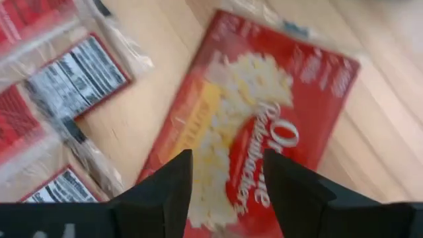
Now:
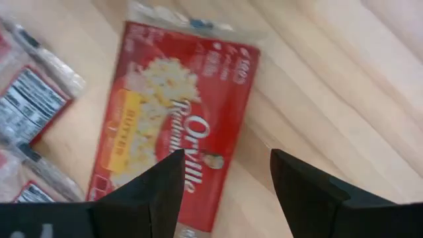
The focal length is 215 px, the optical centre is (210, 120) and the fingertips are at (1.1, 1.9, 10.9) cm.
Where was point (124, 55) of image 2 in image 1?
[209, 43]
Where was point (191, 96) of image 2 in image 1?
[282, 99]
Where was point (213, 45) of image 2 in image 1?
[315, 51]
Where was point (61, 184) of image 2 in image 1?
[102, 175]
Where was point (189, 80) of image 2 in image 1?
[283, 82]
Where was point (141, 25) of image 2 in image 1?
[236, 16]
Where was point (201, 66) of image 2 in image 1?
[299, 70]
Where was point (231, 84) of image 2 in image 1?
[329, 94]
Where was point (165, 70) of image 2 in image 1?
[256, 67]
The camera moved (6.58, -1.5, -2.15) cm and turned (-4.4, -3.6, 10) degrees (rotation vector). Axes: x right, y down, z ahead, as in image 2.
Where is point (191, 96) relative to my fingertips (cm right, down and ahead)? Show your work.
In image 1: (282, 99)
Lens distortion: small
Corrected for the turn = (282, 99) rotated by (4.4, 3.6, -10) degrees = (292, 68)
Parallax in x = 292 - 191 = 101 px
Pixels from centre = 292 - 210 = 82 px
Depth = (focal length * move right - pixels from centre * move ahead) / parallax = (215 * 6.58 - 82 * (-2.15)) / 101 = (1414.7 - (-176.3)) / 101 = 1591 / 101 = 15.8 cm
Right of the camera = (x - centre x) * depth / focal length = (191 - 210) * 15.8 / 215 = -1.4 cm
Down from the camera = (y - centre y) * depth / focal length = (96 - 120) * 15.8 / 215 = -1.8 cm
Offset = (right, down, depth) - fingertips = (-1.4, -1.8, 15.8) - (1.1, 1.9, 10.9) = (-2.5, -3.7, 4.9) cm
Is that point where the fingertips would close? no
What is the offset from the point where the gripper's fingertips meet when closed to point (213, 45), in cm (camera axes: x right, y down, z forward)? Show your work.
In image 1: (315, 51)
Lens distortion: small
Corrected for the turn = (315, 51) rotated by (4.4, 3.6, -10) degrees = (320, 10)
Parallax in x = 320 - 213 = 107 px
Pixels from centre = 320 - 210 = 110 px
Depth = (focal length * move right - pixels from centre * move ahead) / parallax = (215 * 6.58 - 110 * (-2.15)) / 107 = (1414.7 - (-236.5)) / 107 = 1651.2 / 107 = 15.4 cm
Right of the camera = (x - centre x) * depth / focal length = (213 - 210) * 15.4 / 215 = 0.2 cm
Down from the camera = (y - centre y) * depth / focal length = (45 - 120) * 15.4 / 215 = -5.4 cm
Offset = (right, down, depth) - fingertips = (0.2, -5.4, 15.4) - (1.1, 1.9, 10.9) = (-0.9, -7.3, 4.5) cm
Is that point where the fingertips would close? no
